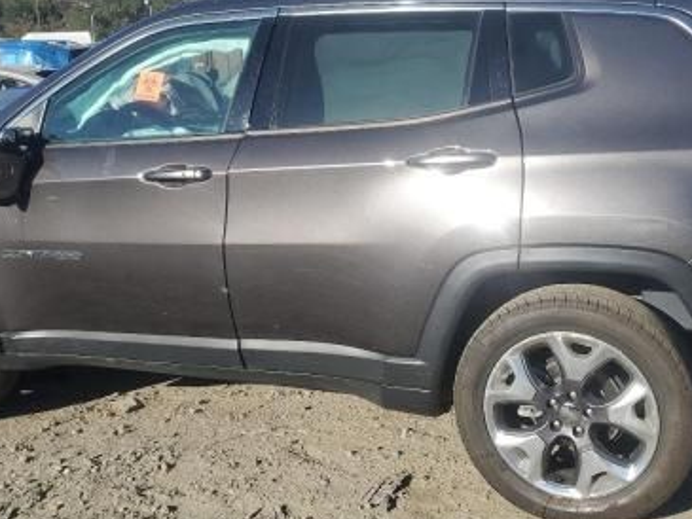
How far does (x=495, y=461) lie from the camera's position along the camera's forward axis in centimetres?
335

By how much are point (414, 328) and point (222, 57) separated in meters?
1.35

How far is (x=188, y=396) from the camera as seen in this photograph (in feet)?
15.2

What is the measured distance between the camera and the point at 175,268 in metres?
3.70

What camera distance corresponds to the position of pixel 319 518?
3.44 metres

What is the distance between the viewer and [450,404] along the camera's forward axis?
3.61 meters

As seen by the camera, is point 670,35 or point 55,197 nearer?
point 670,35

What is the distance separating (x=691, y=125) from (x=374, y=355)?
4.42ft

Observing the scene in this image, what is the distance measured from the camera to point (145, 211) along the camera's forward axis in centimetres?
373

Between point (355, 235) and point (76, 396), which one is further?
point (76, 396)

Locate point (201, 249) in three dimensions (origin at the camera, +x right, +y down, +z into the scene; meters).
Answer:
(-0.55, -0.04, 3.65)

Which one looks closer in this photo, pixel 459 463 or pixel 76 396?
pixel 459 463

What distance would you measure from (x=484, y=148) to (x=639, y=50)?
0.61m

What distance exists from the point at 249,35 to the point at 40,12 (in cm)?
8166

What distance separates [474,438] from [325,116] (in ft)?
4.29

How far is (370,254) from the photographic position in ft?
11.1

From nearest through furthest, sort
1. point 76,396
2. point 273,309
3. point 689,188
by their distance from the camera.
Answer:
1. point 689,188
2. point 273,309
3. point 76,396

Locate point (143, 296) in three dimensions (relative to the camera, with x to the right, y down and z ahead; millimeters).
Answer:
(-803, 147, 3794)

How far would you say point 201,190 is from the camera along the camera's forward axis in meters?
3.65

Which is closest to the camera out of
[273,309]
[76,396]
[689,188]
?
[689,188]

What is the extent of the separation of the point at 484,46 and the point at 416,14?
299mm

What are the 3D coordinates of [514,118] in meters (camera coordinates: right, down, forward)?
(0.58, -0.48, 3.26)

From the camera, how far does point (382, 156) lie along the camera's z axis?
3383 millimetres
